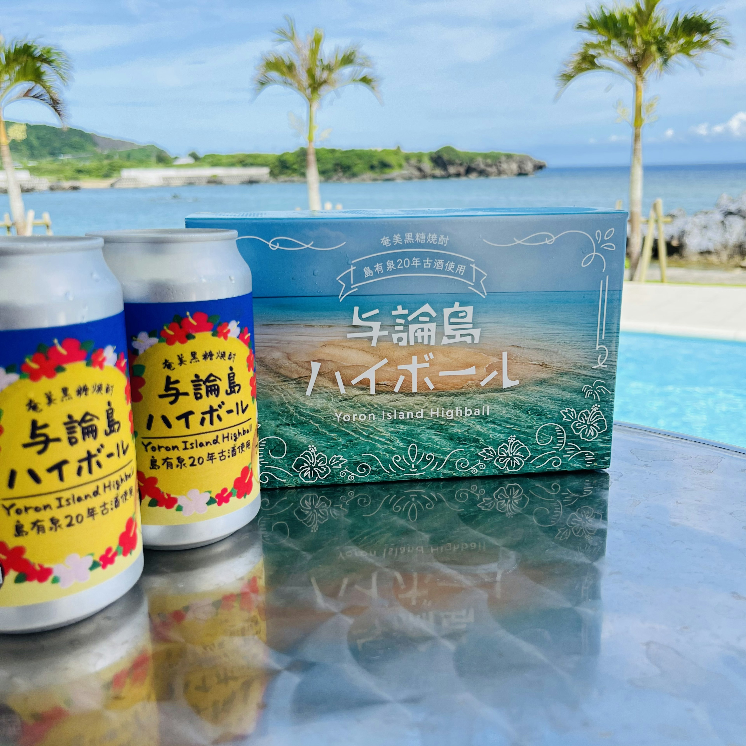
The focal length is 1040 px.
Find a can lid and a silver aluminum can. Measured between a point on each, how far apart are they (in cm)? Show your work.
Can lid: at (166, 236), depth ~ 38.8 cm
Silver aluminum can: at (190, 381), depth ~ 40.3 cm
Offset across the image ~ 5.5 cm
Depth offset = 40.3 - 38.8 = 1.5 cm
Straight-line distance = sqrt(offset across the image**2 + depth offset**2) = sqrt(5.5**2 + 1.5**2) = 5.7 cm
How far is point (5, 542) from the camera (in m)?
0.361
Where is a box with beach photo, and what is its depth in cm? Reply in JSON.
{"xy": [431, 339], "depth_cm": 47.7}
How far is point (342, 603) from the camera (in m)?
0.390
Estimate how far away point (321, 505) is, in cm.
46.4
